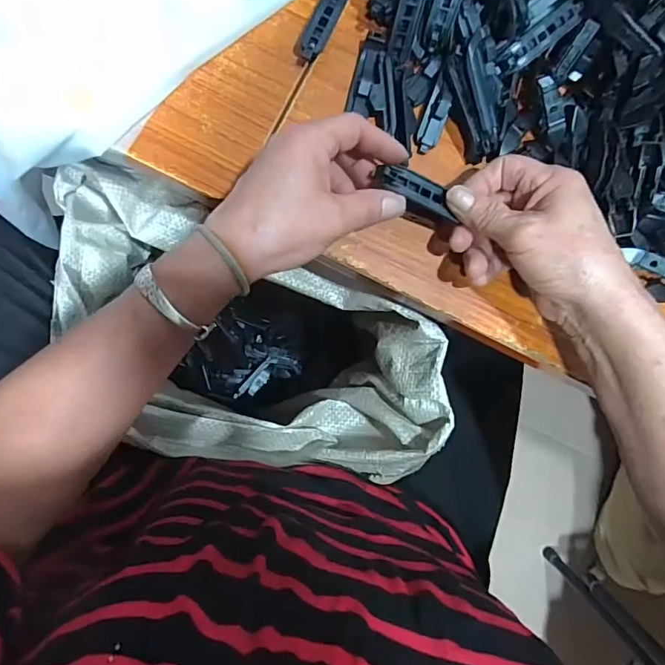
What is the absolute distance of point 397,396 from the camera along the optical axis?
0.412 metres

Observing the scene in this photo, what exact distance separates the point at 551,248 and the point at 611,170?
11.4cm

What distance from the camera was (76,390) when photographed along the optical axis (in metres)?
0.229

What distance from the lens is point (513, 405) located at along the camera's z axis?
510 millimetres

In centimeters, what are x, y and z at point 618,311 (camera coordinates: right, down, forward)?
(16.1, -1.3, 26.3)

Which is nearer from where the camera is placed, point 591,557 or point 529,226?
point 529,226

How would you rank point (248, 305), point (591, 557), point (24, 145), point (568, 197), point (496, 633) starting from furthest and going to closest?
point (591, 557), point (248, 305), point (24, 145), point (568, 197), point (496, 633)

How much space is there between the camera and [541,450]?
3.153 ft

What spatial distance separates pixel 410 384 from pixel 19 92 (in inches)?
14.41

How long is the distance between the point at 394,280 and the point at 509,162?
0.112 meters

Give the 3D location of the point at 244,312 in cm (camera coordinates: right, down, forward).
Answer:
(-13.0, -3.2, 66.8)

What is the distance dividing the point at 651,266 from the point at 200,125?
1.157 ft

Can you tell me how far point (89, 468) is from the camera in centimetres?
26.1

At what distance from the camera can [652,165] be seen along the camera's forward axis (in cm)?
33.1

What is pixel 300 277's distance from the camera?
1.347ft

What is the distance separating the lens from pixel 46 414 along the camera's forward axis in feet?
0.738

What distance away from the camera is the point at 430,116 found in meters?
0.335

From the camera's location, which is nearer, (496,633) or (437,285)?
(496,633)

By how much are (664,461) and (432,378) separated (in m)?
0.153

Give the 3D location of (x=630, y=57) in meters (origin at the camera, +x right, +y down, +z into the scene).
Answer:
(0.218, -0.202, 0.329)

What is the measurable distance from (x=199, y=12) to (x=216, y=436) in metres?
0.338

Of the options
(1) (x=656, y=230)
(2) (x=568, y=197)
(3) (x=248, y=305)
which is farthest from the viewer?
(3) (x=248, y=305)
